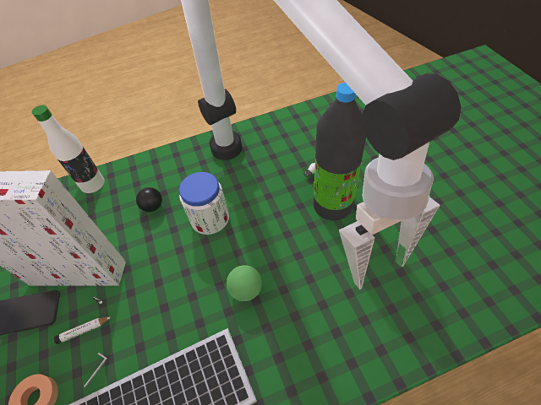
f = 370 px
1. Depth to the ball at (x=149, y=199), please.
81.1 centimeters
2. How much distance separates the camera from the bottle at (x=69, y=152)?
79.5 centimeters
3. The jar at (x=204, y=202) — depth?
71.6 centimeters
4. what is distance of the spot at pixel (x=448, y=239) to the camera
75.9 centimeters
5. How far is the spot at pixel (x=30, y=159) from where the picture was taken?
230.0 centimeters
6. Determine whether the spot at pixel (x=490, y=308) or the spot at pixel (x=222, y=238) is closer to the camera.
the spot at pixel (x=490, y=308)
